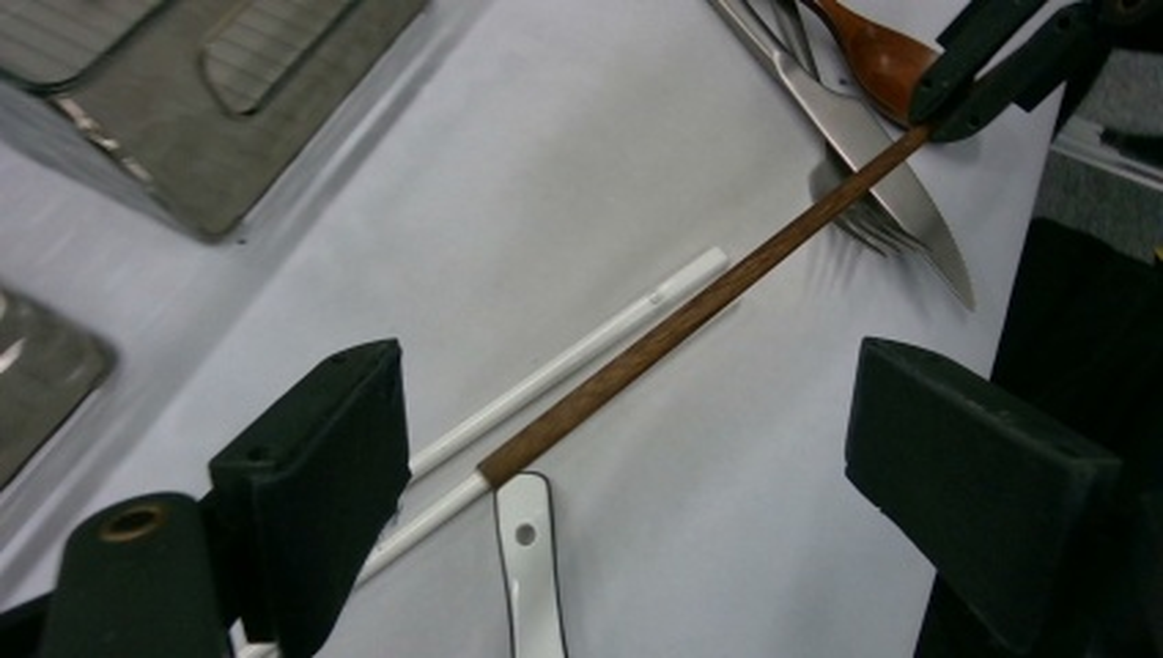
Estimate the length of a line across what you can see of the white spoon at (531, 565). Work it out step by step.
Real span ≈ 1.5 cm
Opposite edges: (503, 568), (555, 563)
Span in the image = √((555 - 503)² + (568 - 563)²) = 52 px
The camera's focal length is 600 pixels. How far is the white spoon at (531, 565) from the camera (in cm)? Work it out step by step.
Distance = focal length · real span / span in the image = 600 · 1.5 / 52 = 17.3 cm
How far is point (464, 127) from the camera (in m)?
0.24
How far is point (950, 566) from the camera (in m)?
0.08
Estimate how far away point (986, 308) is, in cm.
21.8
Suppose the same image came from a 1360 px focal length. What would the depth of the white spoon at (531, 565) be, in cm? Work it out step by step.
Distance = focal length · real span / span in the image = 1360 · 1.5 / 52 = 39.2 cm
